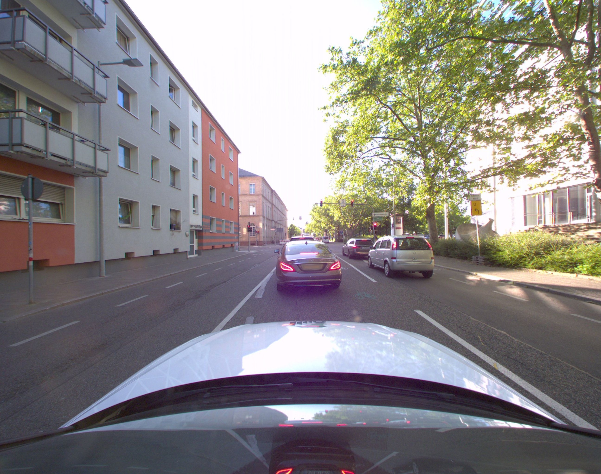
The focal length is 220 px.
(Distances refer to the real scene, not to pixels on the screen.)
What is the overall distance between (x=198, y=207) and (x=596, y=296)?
65.8 ft

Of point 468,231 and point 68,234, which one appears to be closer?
point 68,234

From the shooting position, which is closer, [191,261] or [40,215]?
[40,215]

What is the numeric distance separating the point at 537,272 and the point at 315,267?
347 inches

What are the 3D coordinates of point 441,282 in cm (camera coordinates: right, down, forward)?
(455, 155, 749)

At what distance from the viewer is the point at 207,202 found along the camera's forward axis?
1921 centimetres

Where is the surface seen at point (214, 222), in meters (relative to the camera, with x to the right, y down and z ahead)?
(-8.41, -1.19, 20.92)

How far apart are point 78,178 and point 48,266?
10.7ft

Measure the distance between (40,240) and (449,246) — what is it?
18.7 metres

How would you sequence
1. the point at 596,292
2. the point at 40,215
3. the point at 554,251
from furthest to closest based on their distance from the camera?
the point at 554,251 > the point at 40,215 > the point at 596,292

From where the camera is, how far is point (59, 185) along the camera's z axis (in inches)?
307

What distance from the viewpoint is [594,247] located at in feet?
23.8

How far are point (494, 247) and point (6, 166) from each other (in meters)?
18.3

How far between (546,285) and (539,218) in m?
17.3

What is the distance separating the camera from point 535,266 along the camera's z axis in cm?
868

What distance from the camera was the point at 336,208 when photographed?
47428mm

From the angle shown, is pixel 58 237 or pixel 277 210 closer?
pixel 58 237

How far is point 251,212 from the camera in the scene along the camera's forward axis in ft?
148

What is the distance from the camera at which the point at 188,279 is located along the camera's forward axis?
29.4 ft

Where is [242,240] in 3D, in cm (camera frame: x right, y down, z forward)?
(-1240, 85, 4464)

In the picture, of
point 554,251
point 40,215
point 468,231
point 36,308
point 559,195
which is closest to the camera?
point 36,308

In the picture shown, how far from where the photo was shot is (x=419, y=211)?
57.1 feet

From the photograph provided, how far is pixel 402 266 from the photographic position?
810cm
